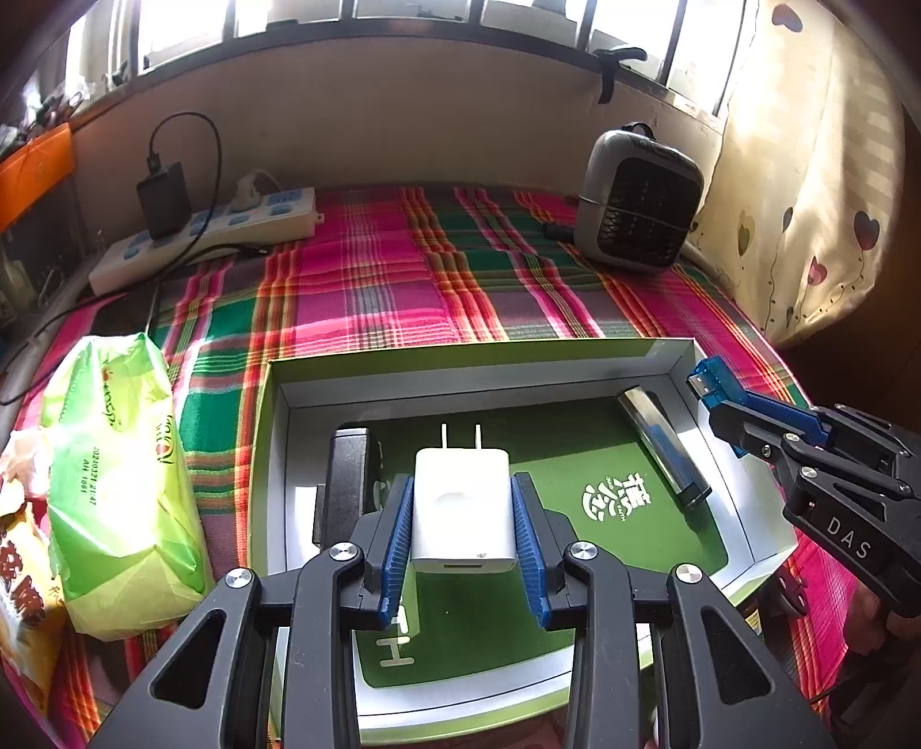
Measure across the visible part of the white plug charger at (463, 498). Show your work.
Real size ≈ 3.1 cm
Opposite edges: (414, 498), (511, 498)
Apparent size = 511 - 414 = 97 px
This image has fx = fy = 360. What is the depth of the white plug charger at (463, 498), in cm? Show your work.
Depth = focal length × real size / apparent size = 360 × 3.1 / 97 = 11.5 cm
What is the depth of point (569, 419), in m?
0.182
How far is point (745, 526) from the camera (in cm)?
14.7
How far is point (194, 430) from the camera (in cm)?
14.5
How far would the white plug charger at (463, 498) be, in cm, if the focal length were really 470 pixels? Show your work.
Depth = focal length × real size / apparent size = 470 × 3.1 / 97 = 15.0 cm
